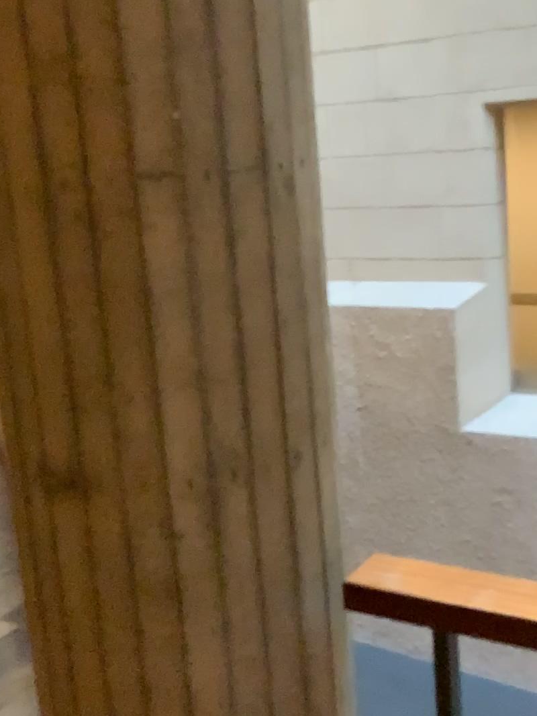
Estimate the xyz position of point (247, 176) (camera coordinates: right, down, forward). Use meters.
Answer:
(-0.03, -0.25, 1.45)

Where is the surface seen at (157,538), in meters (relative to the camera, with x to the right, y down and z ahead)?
(-0.16, 0.26, 1.50)

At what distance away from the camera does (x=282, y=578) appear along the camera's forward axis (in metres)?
1.58

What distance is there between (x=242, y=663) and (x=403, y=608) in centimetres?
25

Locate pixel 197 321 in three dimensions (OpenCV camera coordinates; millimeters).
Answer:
(-98, -50, 1452)

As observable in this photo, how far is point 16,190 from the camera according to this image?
1.43 meters

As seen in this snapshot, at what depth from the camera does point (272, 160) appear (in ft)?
4.83

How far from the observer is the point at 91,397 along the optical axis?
57.7 inches

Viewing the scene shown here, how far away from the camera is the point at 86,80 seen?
1353 mm

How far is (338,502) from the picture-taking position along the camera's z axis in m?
1.71

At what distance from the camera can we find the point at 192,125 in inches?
54.9

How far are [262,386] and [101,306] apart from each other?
260 millimetres

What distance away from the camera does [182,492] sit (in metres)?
1.49

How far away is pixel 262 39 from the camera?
56.2 inches
